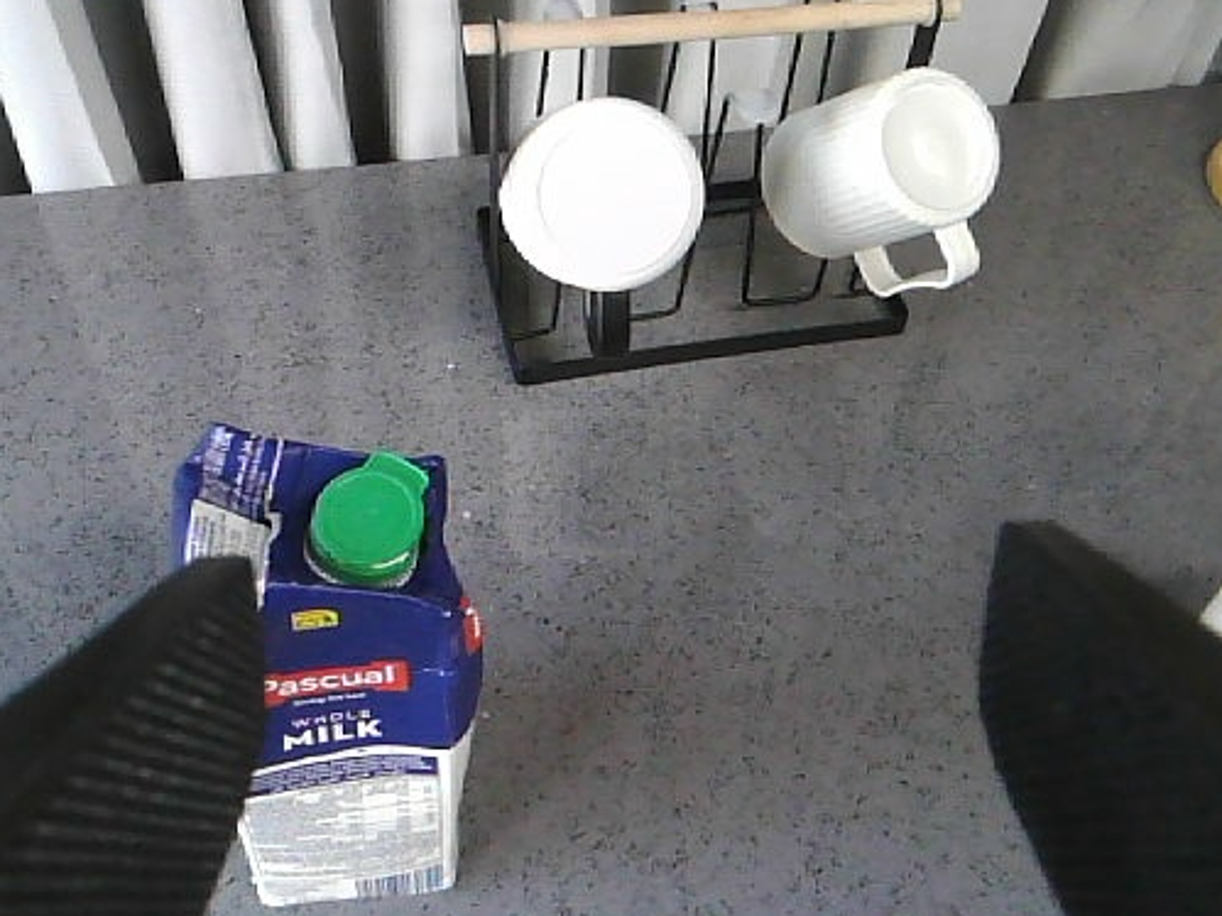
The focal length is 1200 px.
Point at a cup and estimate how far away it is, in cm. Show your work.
Pixel: (887, 165)
Edge pixels: (783, 232), (997, 153)
Size in pixels = √((997 - 783)² + (232 - 153)²) = 228 px
Physical size ≈ 11.8 cm
Distance = focal length × physical size / size in pixels = 1200 × 11.8 / 228 = 62.1 cm
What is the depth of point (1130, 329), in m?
0.71
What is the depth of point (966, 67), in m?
0.83
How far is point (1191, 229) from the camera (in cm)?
78.1
